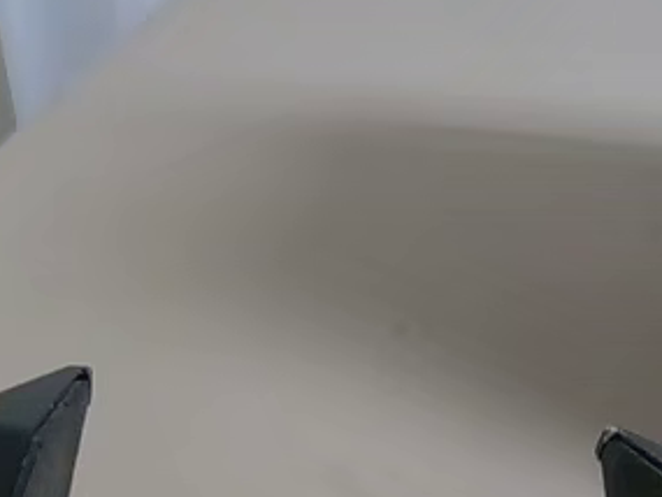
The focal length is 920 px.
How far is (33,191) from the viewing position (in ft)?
1.21

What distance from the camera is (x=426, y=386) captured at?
0.874 ft

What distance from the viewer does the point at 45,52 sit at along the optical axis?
826 millimetres

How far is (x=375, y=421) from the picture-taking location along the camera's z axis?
0.836ft

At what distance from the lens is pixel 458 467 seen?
0.24 meters

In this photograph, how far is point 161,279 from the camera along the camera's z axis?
31.4 cm

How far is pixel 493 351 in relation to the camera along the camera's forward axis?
0.28 m

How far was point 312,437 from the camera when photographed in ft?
0.82

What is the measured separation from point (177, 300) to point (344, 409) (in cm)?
7.6

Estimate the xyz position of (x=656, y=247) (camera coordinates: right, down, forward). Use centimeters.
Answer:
(11.2, 0.0, 32.3)

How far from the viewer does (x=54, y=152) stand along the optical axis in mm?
402

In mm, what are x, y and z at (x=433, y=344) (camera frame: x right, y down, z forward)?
(31, 30, 282)

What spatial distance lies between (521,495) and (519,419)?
28mm

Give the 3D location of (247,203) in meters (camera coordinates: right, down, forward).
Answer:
(-0.032, -0.017, 0.355)
